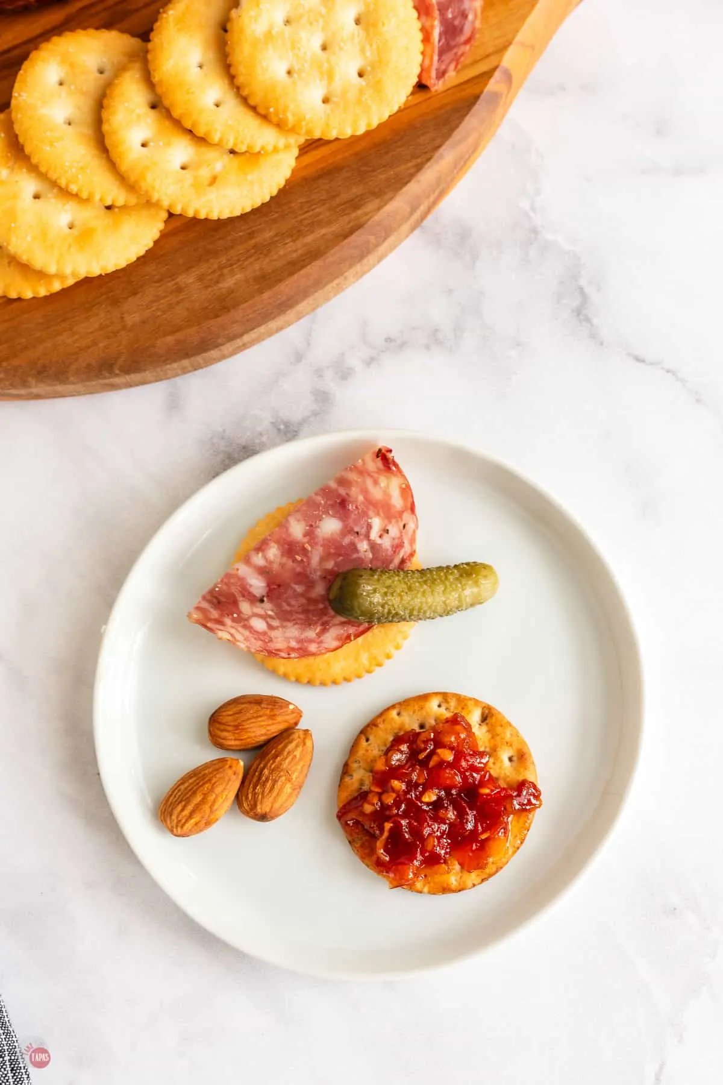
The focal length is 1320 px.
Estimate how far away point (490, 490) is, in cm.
33.7
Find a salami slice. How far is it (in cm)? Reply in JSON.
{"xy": [312, 563], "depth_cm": 32.4}
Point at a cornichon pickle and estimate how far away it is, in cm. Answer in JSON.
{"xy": [411, 591], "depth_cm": 30.9}
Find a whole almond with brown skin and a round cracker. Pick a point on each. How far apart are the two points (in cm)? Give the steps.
Whole almond with brown skin: at (250, 721), depth ≈ 32.3 cm
Round cracker: at (500, 765), depth ≈ 33.1 cm
Offset in the image plane ≈ 6.3 cm
Depth offset = 33.1 - 32.3 = 0.8 cm
Straight-line distance = √(offset in the image plane² + depth offset²) = √(6.3² + 0.8²) = 6.4 cm
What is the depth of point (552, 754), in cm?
33.5
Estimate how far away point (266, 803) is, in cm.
32.1
